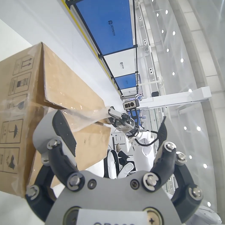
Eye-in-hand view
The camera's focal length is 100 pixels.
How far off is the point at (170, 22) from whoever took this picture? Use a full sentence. Along the camera's viewing axis, the point at (170, 22) is 7.21 m out.
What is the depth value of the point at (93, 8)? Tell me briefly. The point at (93, 8) sits 1.76 m from the camera.
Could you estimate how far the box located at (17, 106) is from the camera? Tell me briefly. The depth at the box located at (17, 106) is 0.14 m.
